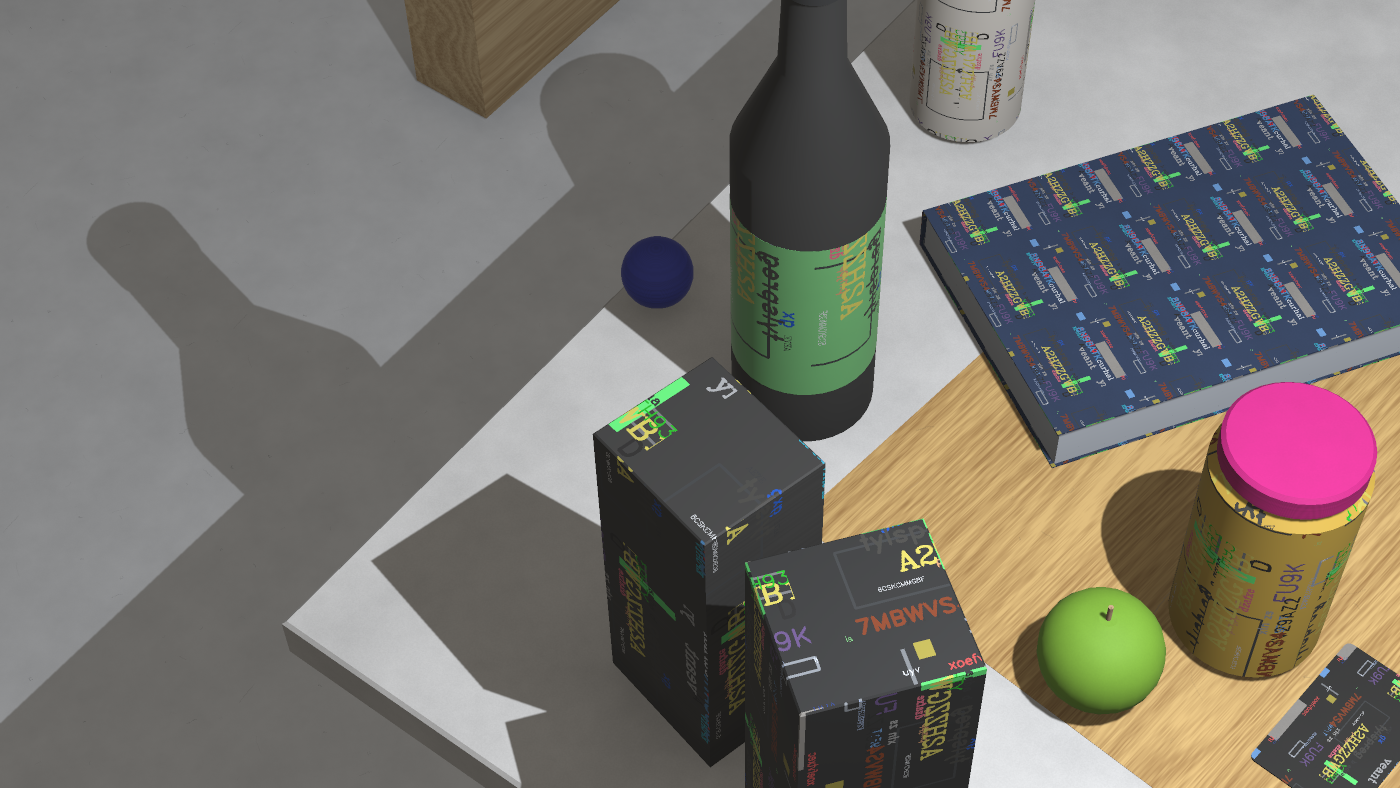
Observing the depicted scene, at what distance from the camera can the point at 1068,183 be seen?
126.7cm

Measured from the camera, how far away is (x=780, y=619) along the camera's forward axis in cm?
89.1

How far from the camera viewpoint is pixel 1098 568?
1.143 meters

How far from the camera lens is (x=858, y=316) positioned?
1.130 metres

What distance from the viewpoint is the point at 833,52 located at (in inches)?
39.80

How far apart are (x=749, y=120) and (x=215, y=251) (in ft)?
4.173

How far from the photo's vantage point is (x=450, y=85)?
232.6 centimetres

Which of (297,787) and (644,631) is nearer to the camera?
(644,631)

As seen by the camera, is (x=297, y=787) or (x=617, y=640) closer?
(x=617, y=640)

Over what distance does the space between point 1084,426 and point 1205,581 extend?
0.130 m

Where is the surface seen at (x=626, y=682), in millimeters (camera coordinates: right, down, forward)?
(-36, 140, 1107)

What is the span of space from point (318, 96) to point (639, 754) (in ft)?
4.620

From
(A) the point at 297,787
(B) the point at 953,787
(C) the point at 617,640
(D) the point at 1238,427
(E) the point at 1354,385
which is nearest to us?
(B) the point at 953,787

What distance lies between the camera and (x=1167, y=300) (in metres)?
1.213

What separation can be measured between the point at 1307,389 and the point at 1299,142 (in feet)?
0.989

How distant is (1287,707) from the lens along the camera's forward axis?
109.2 centimetres

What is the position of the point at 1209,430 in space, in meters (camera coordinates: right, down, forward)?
(0.268, 0.019, 1.195)
